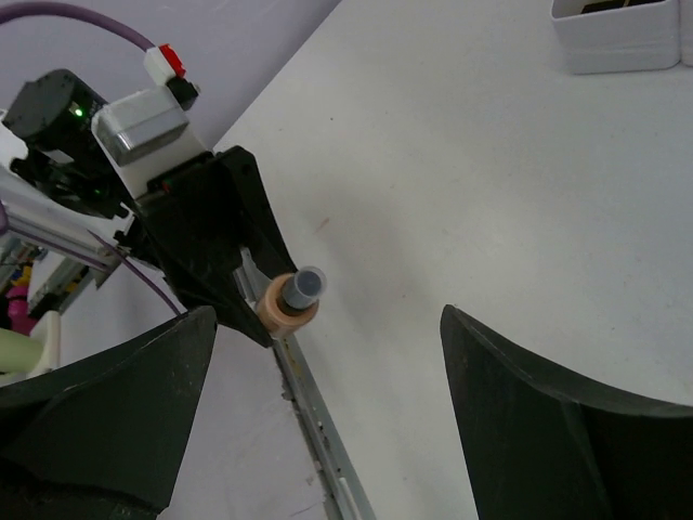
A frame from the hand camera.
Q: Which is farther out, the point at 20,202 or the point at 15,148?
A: point at 20,202
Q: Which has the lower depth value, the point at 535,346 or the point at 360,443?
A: point at 535,346
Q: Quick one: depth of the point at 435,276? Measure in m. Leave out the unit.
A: 0.422
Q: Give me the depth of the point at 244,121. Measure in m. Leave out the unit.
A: 0.816
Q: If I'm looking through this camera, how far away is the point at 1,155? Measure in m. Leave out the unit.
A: 0.359
